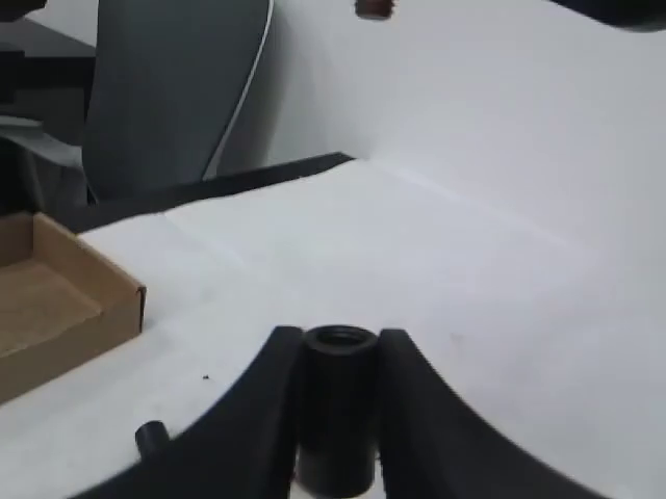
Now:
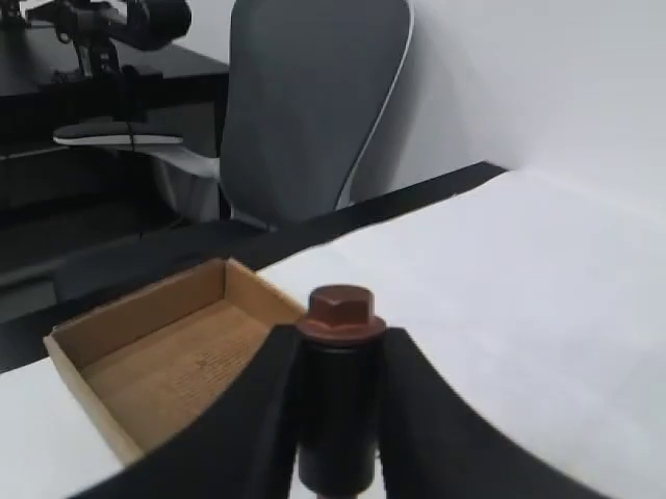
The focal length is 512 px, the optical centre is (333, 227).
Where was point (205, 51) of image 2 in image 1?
[76, 35]
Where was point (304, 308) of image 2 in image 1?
[108, 259]
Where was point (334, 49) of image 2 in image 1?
[198, 35]
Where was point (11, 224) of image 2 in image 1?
out of view
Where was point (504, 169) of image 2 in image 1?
[353, 158]
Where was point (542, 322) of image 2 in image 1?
[353, 280]
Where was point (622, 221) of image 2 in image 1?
[448, 204]
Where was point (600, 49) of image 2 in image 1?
[431, 49]
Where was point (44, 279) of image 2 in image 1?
out of view
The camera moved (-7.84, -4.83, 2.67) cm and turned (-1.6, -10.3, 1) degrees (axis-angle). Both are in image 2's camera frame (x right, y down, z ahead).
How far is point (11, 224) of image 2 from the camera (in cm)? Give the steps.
In image 1: out of view, so can't triangulate
Depth ≈ 193.4 cm
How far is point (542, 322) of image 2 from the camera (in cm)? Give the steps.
In image 1: (353, 280)
Lens distortion: small
With the camera's turn undone = (353, 280) rotated by (1.6, 10.3, -1) degrees = (448, 265)
Shift in x = 448 − 542 = -94 px
Pixels from centre = 448 − 333 = 115 px
Depth = (focal length × move right − pixels from centre × move ahead) / shift = (512 × (-7.84) − 115 × 2.67) / (-94) = (-4014.08 − 307.05) / (-94) = -4321.13 / (-94) = 46.0 cm
